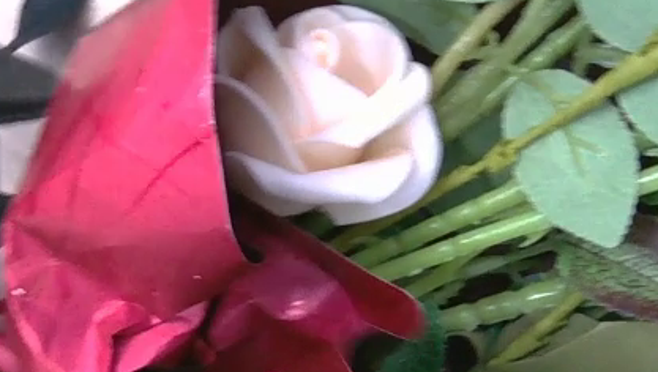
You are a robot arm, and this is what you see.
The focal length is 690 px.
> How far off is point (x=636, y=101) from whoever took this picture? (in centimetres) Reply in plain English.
I'd estimate 12.1 cm.
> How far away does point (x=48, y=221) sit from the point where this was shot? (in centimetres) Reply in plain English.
11.7 cm from the camera.
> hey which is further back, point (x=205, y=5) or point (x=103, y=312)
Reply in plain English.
My answer is point (x=103, y=312).
